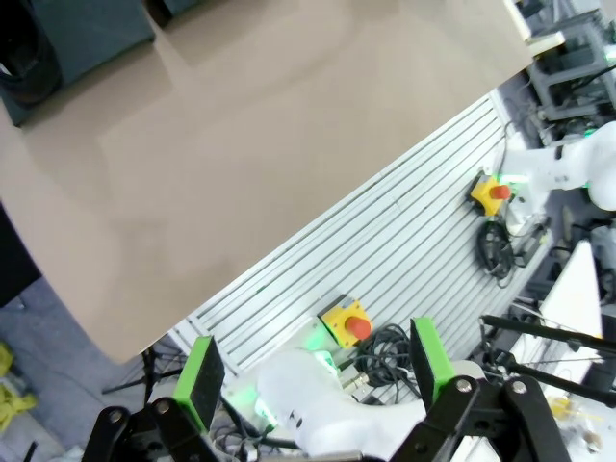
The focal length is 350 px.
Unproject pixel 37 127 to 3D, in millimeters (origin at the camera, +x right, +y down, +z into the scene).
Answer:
(-374, -148, 353)

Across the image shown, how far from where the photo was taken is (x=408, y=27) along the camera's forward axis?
22.97 inches

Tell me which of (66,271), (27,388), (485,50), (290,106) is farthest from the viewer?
(27,388)

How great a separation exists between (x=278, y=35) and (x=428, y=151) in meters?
0.458

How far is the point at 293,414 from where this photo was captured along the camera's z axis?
504mm

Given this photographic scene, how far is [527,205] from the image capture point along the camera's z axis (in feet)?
2.787

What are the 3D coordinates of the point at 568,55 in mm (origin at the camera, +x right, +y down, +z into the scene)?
(1902, -1343, 1838)

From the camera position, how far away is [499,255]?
0.858 meters

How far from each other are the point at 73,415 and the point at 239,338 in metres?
1.158

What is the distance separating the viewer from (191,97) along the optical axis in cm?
44.1

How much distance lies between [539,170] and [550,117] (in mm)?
1863

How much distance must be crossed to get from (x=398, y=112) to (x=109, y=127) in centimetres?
46.7

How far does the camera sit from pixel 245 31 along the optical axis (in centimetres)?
46.3

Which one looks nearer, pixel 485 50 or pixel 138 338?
pixel 138 338

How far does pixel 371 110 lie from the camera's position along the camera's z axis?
1.822 feet

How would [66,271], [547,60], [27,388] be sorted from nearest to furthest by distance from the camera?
[66,271]
[27,388]
[547,60]

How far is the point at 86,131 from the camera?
0.385 meters

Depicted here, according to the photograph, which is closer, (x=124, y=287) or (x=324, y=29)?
(x=124, y=287)

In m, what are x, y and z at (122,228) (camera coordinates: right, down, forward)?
(-0.250, -0.010, 0.416)

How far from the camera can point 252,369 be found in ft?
2.088

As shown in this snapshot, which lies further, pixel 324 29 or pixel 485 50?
pixel 485 50

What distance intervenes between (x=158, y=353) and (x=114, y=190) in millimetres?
882

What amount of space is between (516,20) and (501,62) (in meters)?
0.678
